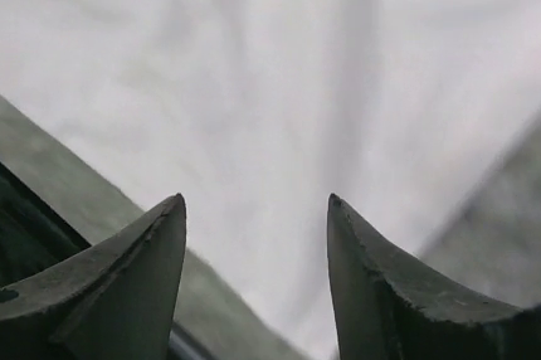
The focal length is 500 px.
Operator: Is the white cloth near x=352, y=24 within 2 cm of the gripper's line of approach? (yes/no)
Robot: no
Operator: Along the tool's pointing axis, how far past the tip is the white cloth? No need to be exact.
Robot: 12 cm
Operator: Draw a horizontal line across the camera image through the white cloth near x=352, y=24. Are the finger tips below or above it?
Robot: below
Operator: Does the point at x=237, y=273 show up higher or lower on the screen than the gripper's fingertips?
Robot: lower
